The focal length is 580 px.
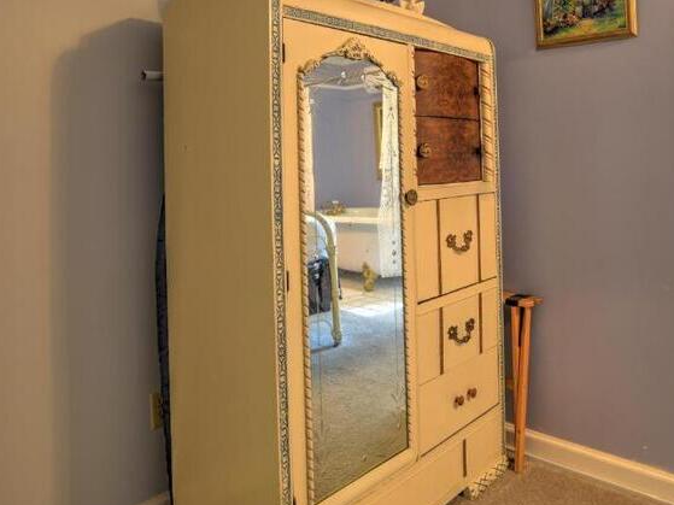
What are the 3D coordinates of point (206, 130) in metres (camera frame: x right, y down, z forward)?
(-0.33, -0.31, 1.50)

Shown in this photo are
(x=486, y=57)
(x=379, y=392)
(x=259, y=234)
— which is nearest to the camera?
(x=259, y=234)

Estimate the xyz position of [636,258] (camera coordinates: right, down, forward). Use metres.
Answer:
(1.03, 0.02, 1.92)

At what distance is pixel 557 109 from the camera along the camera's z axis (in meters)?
2.06

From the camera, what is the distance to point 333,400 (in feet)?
4.98

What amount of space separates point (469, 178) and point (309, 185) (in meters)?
0.70

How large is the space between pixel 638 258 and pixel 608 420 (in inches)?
23.4

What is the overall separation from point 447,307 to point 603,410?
0.76 meters

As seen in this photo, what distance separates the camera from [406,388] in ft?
5.55

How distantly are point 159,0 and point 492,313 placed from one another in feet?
4.82

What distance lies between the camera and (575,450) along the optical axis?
82.5 inches

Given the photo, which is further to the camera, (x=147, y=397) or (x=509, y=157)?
(x=509, y=157)

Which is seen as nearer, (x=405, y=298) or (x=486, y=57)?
(x=405, y=298)

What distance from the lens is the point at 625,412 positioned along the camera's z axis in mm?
1984

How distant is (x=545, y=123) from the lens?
209cm

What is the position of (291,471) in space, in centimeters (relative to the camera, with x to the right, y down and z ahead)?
(-10, 51, 139)

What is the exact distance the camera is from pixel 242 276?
4.68ft

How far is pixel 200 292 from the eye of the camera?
1556 millimetres

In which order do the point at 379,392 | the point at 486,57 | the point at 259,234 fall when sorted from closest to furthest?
the point at 259,234 → the point at 379,392 → the point at 486,57

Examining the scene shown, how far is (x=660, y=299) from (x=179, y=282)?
1.53 meters

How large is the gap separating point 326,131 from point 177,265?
1.79 feet

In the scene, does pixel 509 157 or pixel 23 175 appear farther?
pixel 509 157

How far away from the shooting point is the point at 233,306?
1.46m
